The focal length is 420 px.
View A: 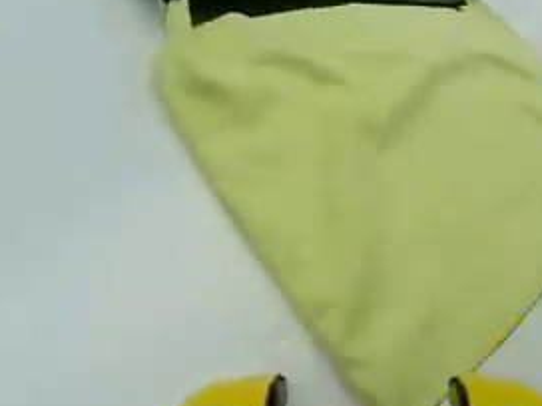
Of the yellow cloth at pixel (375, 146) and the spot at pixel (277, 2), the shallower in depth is the yellow cloth at pixel (375, 146).
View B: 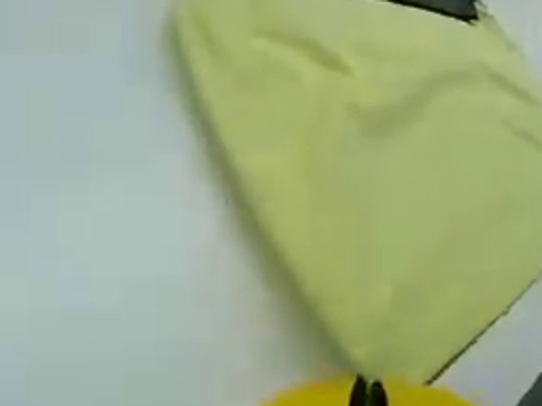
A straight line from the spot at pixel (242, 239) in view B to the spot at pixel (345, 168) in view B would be 6.3 cm long.
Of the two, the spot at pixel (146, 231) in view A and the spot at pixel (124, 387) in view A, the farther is the spot at pixel (146, 231) in view A.
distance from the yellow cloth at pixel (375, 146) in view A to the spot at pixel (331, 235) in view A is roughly 6.1 cm
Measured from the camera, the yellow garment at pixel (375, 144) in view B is 20.9 cm away.
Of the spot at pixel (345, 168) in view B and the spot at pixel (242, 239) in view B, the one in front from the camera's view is the spot at pixel (242, 239) in view B.
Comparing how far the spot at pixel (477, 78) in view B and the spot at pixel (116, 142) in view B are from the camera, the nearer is the spot at pixel (116, 142) in view B.
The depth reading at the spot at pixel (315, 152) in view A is 19.4 cm.
